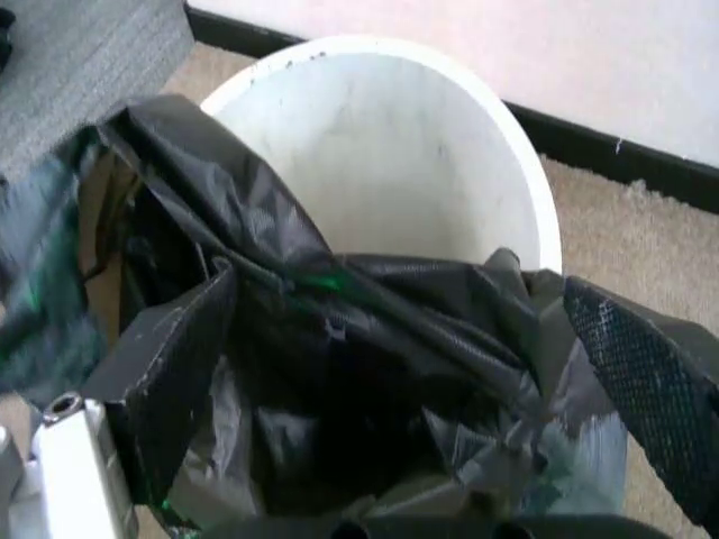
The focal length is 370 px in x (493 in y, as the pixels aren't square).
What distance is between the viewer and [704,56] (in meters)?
0.401

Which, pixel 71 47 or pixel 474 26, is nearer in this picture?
pixel 474 26

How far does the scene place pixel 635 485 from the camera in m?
0.393

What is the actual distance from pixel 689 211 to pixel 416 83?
48.2 cm

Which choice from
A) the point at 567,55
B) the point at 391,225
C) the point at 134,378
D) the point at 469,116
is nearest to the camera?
the point at 134,378

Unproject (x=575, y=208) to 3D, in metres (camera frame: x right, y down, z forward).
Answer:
(0.322, -0.071, 0.530)

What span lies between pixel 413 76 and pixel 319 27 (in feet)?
1.316

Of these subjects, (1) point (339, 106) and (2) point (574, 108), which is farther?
(2) point (574, 108)

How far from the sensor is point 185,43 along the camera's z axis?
2.469ft

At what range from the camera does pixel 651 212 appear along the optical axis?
51.4 centimetres

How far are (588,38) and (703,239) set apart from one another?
0.267 m

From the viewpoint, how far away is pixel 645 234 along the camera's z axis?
50.3 centimetres

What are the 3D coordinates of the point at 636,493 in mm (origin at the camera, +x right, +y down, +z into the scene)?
(304, 180, 390)

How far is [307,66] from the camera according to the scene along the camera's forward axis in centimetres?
28.9

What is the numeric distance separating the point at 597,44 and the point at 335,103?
0.354 meters

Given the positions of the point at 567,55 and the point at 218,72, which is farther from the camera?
the point at 218,72

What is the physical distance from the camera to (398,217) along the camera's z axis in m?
0.367

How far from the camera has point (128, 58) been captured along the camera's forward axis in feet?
2.445

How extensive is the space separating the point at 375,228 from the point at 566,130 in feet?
1.126

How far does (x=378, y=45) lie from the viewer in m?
0.281

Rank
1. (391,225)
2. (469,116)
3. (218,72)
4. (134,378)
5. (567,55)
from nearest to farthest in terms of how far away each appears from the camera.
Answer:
(134,378)
(469,116)
(391,225)
(567,55)
(218,72)

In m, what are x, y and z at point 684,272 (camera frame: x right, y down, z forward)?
(0.437, 0.000, 0.478)

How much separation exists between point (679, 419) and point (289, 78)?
282 mm
